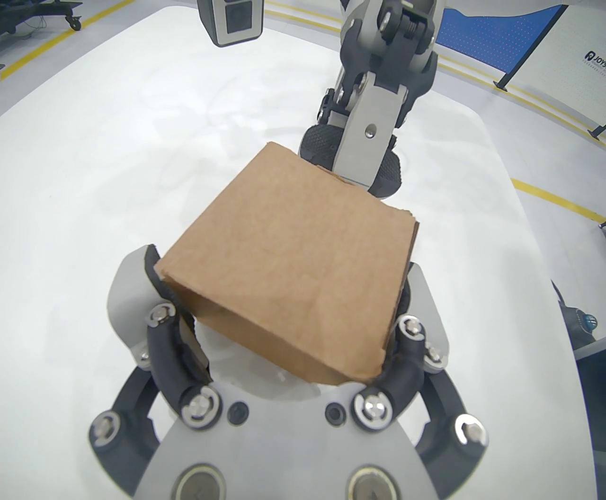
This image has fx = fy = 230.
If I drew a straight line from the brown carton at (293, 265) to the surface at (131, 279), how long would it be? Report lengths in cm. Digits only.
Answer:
5.9
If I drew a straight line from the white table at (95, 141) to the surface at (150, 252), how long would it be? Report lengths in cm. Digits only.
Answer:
17.5
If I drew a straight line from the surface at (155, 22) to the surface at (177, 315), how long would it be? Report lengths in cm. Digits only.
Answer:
47.0
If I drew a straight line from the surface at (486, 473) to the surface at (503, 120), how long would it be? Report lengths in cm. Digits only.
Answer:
268.6
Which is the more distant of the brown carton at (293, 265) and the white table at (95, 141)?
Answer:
white table
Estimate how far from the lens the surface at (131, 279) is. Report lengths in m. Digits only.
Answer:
0.080
